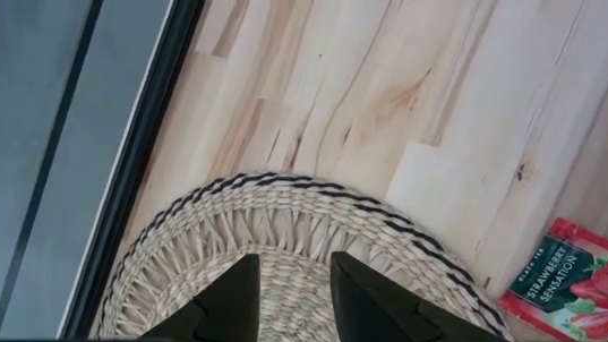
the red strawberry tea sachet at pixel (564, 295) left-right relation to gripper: right
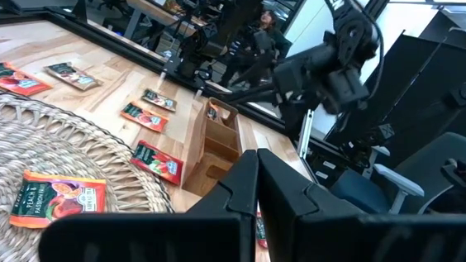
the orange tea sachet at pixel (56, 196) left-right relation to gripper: left
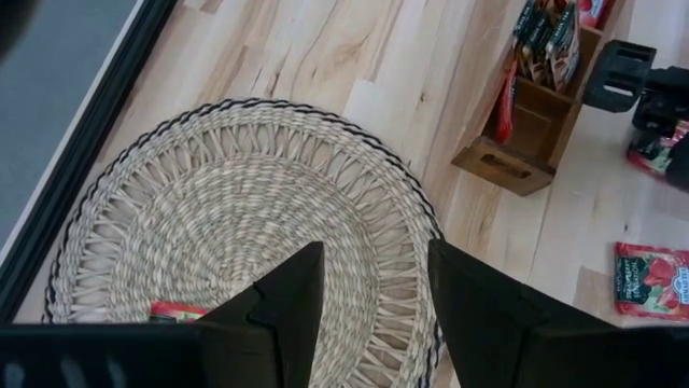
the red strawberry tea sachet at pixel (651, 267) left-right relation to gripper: right
